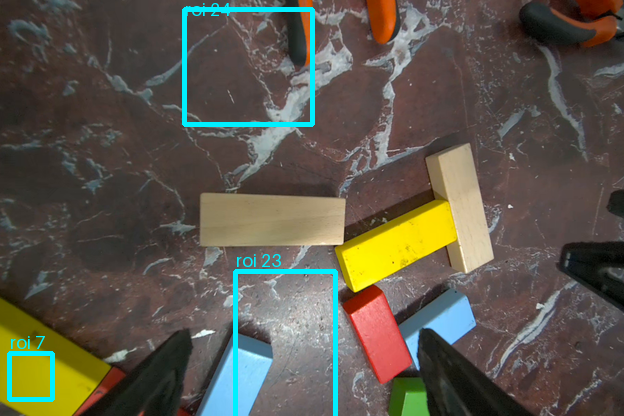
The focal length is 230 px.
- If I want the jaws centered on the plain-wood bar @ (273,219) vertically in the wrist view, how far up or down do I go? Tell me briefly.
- 1.7cm up in the tool frame.
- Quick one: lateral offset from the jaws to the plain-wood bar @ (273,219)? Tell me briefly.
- Roughly 1.9cm to the left for the plain-wood bar @ (273,219).
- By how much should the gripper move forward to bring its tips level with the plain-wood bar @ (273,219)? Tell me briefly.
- 6.3cm more.
